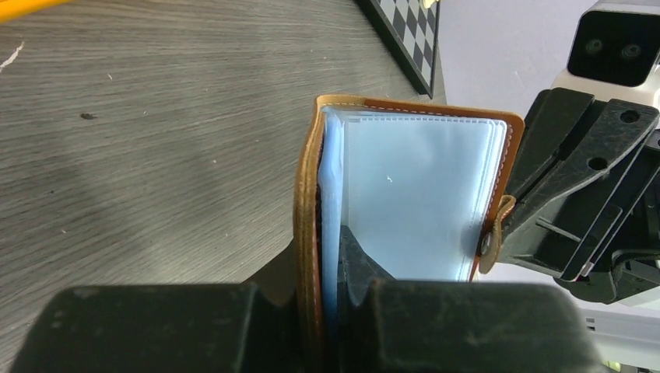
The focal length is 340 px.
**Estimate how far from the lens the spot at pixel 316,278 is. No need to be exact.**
Estimated at 7cm.

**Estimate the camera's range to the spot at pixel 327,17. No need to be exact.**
It's about 35cm away.

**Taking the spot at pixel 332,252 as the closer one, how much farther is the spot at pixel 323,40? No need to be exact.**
Close to 27cm.

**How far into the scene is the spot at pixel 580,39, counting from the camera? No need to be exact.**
About 20cm.

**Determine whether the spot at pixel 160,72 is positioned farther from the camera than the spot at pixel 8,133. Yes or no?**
Yes.

